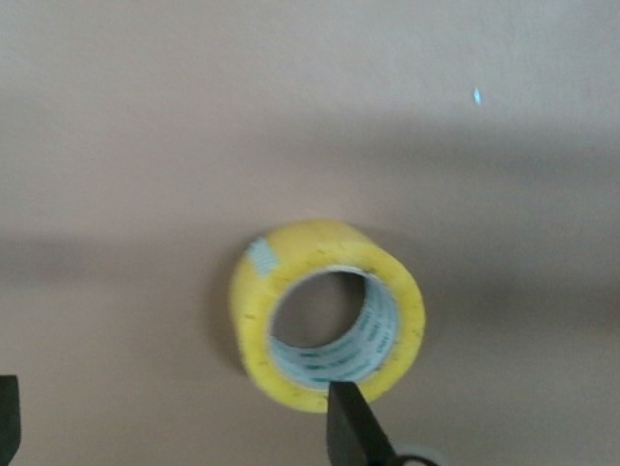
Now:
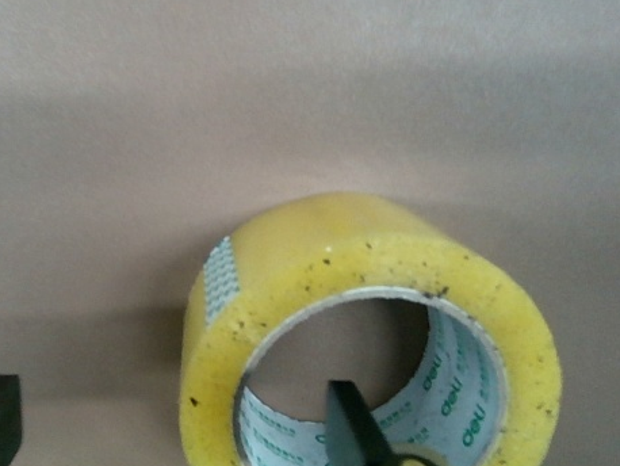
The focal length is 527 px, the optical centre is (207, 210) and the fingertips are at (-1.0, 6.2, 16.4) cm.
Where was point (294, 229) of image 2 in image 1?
[302, 235]
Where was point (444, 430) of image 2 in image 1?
[369, 347]
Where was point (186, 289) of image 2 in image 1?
[232, 264]
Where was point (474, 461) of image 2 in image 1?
[382, 358]
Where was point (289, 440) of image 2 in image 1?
[284, 353]
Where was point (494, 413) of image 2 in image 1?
[393, 335]
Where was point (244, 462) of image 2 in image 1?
[272, 348]
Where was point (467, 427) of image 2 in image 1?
[380, 344]
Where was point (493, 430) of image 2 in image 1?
[392, 343]
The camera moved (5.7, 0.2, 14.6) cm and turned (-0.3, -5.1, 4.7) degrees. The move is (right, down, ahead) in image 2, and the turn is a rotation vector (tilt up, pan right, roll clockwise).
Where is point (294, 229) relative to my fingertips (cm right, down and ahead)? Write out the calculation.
In image 1: (302, 235)
Lens distortion: small
With the camera's turn undone = (302, 235) rotated by (0.3, 5.1, -4.7) degrees = (353, 223)
Parallax in x = 353 - 294 = 59 px
Pixels from centre = 353 - 207 = 146 px
Depth = (focal length * move right - pixels from centre * move ahead) / parallax = (527 * 5.7 - 146 * 14.6) / 59 = (3003.9 - 2131.6) / 59 = 872.3 / 59 = 14.8 cm
Right of the camera = (x - centre x) * depth / focal length = (294 - 207) * 14.8 / 527 = 2.4 cm
Down from the camera = (y - centre y) * depth / focal length = (229 - 210) * 14.8 / 527 = 0.5 cm
Offset = (right, down, depth) - fingertips = (2.4, 0.5, 14.8) - (-1.0, 6.2, 16.4) = (3.4, -5.7, -1.6) cm
Between the fingers? no
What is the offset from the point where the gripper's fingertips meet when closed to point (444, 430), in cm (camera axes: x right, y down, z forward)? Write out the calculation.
In image 1: (369, 347)
Lens distortion: small
With the camera's turn undone = (369, 347) rotated by (0.3, 5.1, -4.7) degrees = (433, 332)
Parallax in y = 332 - 430 = -98 px
Pixels from centre = 332 - 210 = 122 px
Depth = (focal length * move down - pixels from centre * move ahead) / parallax = (527 * 0.2 - 122 * 14.6) / (-98) = (105.4 - 1781.2) / (-98) = -1675.8 / (-98) = 17.1 cm
Right of the camera = (x - centre x) * depth / focal length = (444 - 207) * 17.1 / 527 = 7.7 cm
Down from the camera = (y - centre y) * depth / focal length = (430 - 210) * 17.1 / 527 = 7.1 cm
Offset = (right, down, depth) - fingertips = (7.7, 7.1, 17.1) - (-1.0, 6.2, 16.4) = (8.7, 0.9, 0.7) cm
Between the fingers? no
